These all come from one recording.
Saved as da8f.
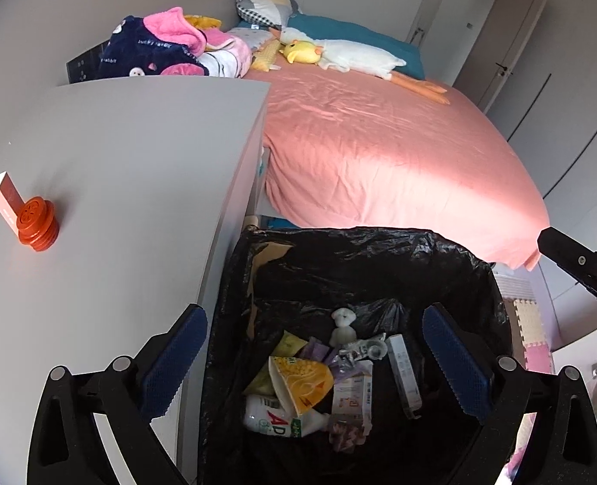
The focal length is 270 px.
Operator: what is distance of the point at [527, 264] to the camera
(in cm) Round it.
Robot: Roughly 111 cm.
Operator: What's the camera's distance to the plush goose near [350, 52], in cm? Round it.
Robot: Roughly 120 cm.
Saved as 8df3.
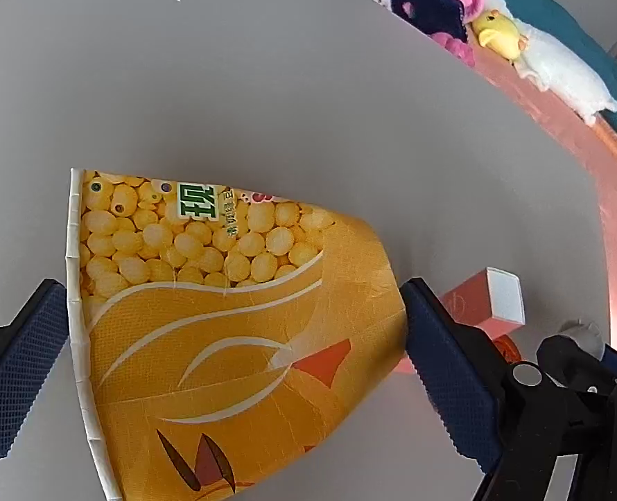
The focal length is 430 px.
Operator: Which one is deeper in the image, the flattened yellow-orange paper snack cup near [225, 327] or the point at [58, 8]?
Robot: The point at [58, 8].
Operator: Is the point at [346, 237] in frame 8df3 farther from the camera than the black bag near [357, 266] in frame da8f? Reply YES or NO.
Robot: NO.
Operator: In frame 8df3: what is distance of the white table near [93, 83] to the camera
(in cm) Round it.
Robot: Roughly 18 cm.
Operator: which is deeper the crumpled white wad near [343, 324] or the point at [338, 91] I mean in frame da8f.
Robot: The point at [338, 91].
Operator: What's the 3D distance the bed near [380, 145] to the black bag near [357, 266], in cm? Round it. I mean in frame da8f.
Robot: Roughly 63 cm.
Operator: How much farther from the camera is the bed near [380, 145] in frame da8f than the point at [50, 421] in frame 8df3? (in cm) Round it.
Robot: 73 cm.
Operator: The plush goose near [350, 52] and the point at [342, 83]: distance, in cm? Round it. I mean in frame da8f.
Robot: Roughly 32 cm.
